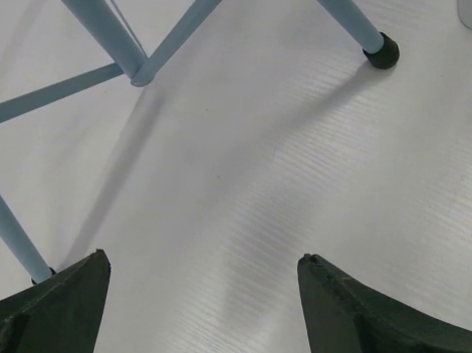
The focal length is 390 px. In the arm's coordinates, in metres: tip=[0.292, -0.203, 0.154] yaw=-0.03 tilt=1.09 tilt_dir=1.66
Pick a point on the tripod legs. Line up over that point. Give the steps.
Tripod legs: pixel (89, 11)
Spot straight below the gripper: (254, 279)
Error right in the picture ≈ -0.072 m
Error up in the picture ≈ 0.140 m
Picture right, in the arm's axes = (cos(yaw), sin(yaw)) = (cos(-0.03), sin(-0.03)) = (1.000, -0.030)
Picture up, in the arm's axes = (-sin(yaw), cos(yaw)) = (0.030, 1.000)
Move = error right × picture right + error up × picture up = -0.072 × (1.000, -0.030) + 0.140 × (0.030, 1.000) = (-0.068, 0.142) m
Target = tip + move = (0.292, -0.203) + (-0.068, 0.142) = (0.224, -0.061) m
Distance to move = √((-0.068)² + 0.142²) = 0.157 m
Lined up before moving (within 0.02 m)? 0.157 ≥ 0.02, so no
